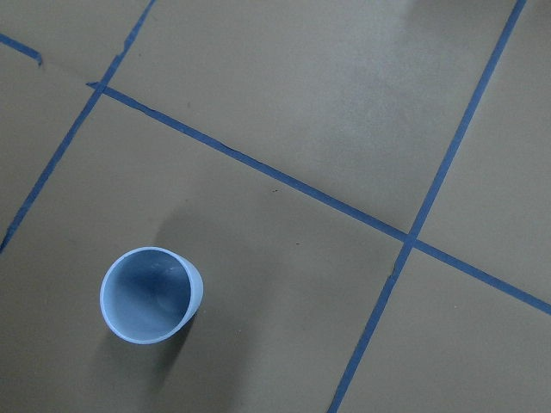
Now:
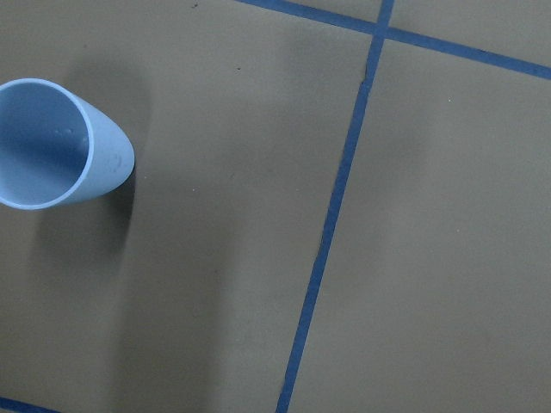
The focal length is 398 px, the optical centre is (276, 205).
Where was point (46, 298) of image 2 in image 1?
[97, 393]
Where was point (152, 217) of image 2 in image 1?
[201, 345]
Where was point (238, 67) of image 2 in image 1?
[297, 243]
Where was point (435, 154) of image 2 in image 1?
[437, 347]
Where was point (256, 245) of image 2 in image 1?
[279, 390]
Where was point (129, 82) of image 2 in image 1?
[212, 235]
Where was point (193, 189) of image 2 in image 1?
[239, 330]
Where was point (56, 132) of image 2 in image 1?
[150, 265]
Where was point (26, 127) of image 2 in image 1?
[135, 265]
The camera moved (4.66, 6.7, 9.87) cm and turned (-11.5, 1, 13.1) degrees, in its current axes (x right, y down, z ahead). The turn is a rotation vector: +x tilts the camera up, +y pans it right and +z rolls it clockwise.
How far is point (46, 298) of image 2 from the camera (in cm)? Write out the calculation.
Same point in image 1: (97, 393)
Lens distortion: small
Corrected for the turn = (97, 393) rotated by (11.5, -1, -13.1) degrees = (138, 337)
Parallax in x = 138 - 46 = 92 px
Pixels from centre = 138 - 276 = -138 px
Depth = (focal length * move right - pixels from centre * move ahead) / parallax = (398 * 4.66 - (-138) * 9.87) / 92 = (1854.68 - (-1362.06)) / 92 = 3216.74 / 92 = 35.0 cm
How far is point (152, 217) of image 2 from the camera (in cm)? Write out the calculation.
Same point in image 1: (201, 345)
Lens distortion: small
Corrected for the turn = (201, 345) rotated by (11.5, -1, -13.1) degrees = (221, 274)
Parallax in x = 221 - 152 = 69 px
Pixels from centre = 221 - 276 = -55 px
Depth = (focal length * move right - pixels from centre * move ahead) / parallax = (398 * 4.66 - (-55) * 9.87) / 69 = (1854.68 - (-542.85)) / 69 = 2397.53 / 69 = 34.7 cm
